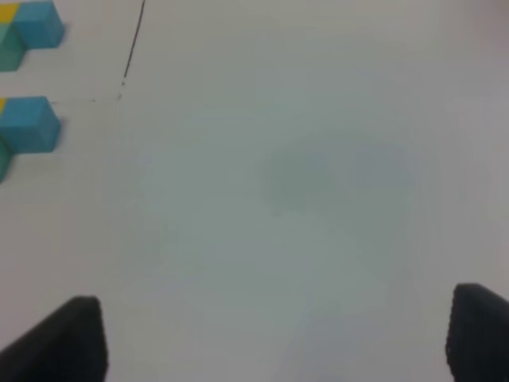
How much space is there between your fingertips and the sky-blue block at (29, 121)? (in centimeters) 34.5cm
